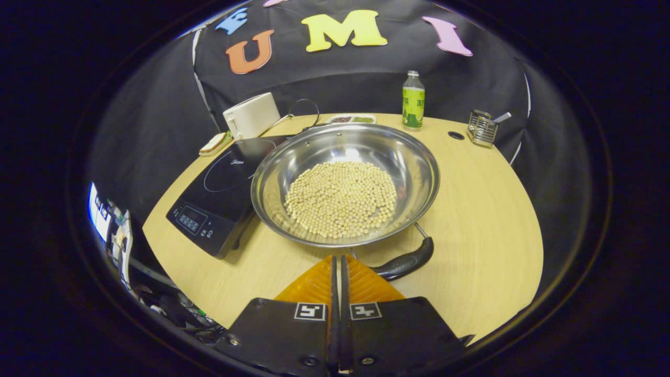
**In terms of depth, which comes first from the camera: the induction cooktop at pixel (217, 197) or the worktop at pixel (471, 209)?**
The worktop.

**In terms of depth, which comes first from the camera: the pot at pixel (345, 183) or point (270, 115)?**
The pot at pixel (345, 183).

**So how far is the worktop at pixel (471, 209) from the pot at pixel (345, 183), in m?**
0.229 m.

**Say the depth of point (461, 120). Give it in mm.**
548 mm.

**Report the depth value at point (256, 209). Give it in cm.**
18.1 cm.

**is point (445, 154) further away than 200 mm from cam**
Yes.

